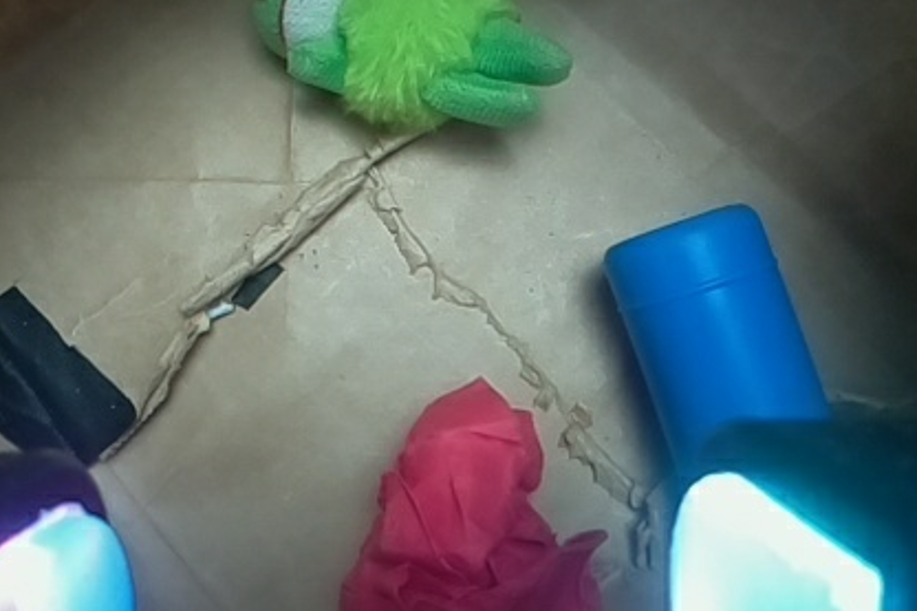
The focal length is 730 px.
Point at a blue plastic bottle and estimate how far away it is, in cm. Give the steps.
Pixel: (713, 329)
Edge pixels: (637, 361), (792, 304)
Size in pixels = sqrt((792 - 637)**2 + (361 - 304)**2) = 165 px
Real size ~ 3.2 cm
Distance from the camera = focal length * real size / size in pixels = 730 * 3.2 / 165 = 14.2 cm
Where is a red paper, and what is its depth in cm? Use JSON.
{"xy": [466, 559], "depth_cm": 12.4}
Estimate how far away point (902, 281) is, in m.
0.162
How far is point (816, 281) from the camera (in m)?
0.167
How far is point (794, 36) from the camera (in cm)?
15.6
